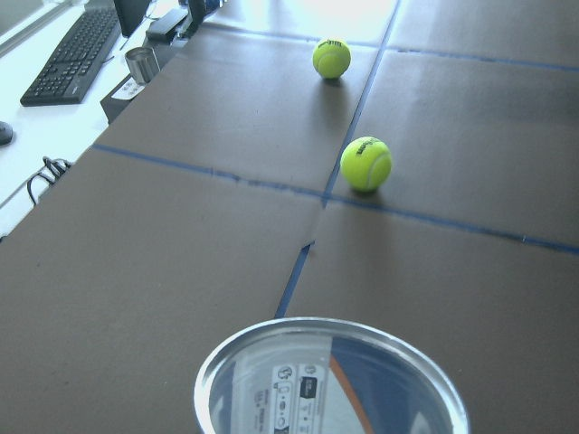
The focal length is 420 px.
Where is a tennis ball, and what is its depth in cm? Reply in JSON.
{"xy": [366, 158], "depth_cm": 54.0}
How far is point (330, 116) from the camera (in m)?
0.699
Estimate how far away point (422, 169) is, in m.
0.603
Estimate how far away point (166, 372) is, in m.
0.436
